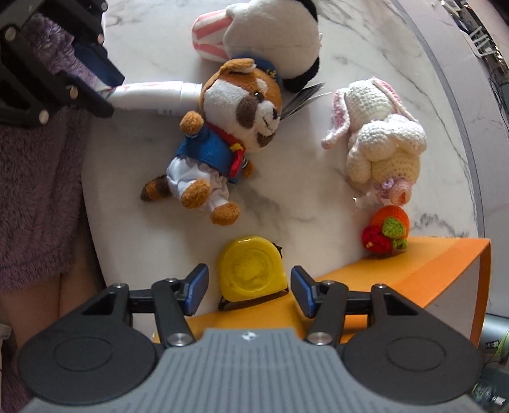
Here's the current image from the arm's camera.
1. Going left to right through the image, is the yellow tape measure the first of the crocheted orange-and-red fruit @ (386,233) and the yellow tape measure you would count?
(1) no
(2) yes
(2)
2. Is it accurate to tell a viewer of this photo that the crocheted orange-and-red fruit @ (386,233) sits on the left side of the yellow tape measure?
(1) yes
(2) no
(2)
